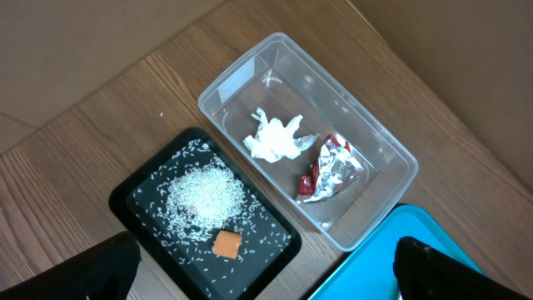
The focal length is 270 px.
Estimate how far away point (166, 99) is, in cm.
49.2
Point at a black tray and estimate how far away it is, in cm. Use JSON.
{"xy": [241, 275], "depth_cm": 44.6}
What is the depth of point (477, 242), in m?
0.505
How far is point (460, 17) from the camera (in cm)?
42.6
